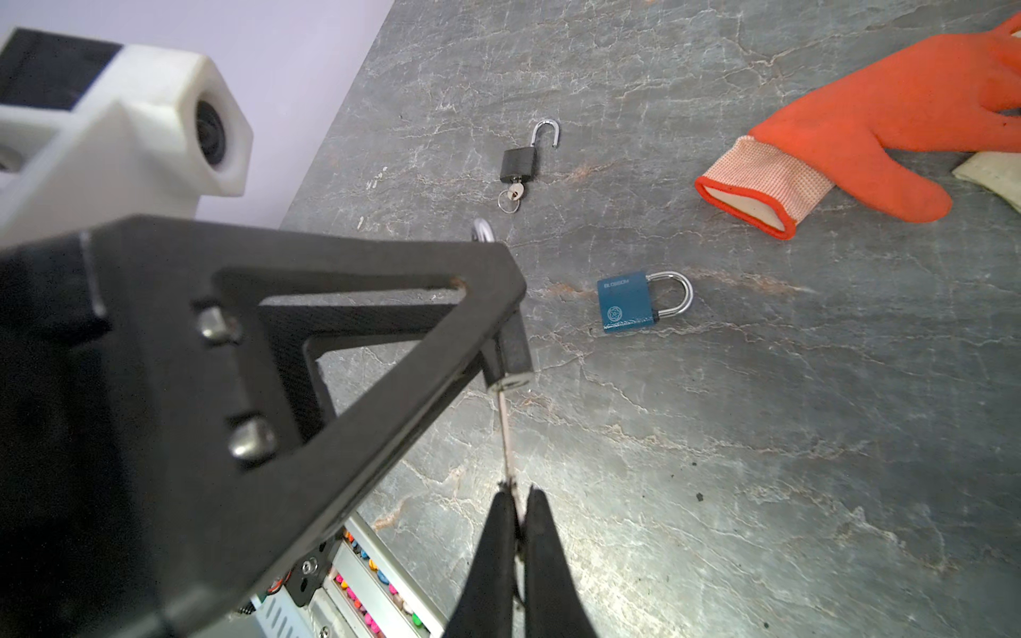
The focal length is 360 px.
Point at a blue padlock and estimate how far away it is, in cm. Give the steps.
Position in the image: (625, 300)
Edge pixels: (640, 271), (651, 323)
Apparent size = sqrt((651 - 640)^2 + (323 - 271)^2) = 53 px
Real size ≈ 3.6 cm
Depth = focal length * real size / apparent size = 360 * 3.6 / 53 = 24.5 cm
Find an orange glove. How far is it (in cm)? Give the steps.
Position in the image: (927, 98)
Edge pixels: (847, 76), (915, 222)
Apparent size = sqrt((915 - 847)^2 + (222 - 76)^2) = 161 px
Real size ≈ 9.1 cm
Depth = focal length * real size / apparent size = 360 * 9.1 / 161 = 20.3 cm
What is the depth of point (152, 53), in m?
0.100
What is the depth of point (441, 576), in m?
0.273
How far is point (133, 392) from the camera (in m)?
0.055
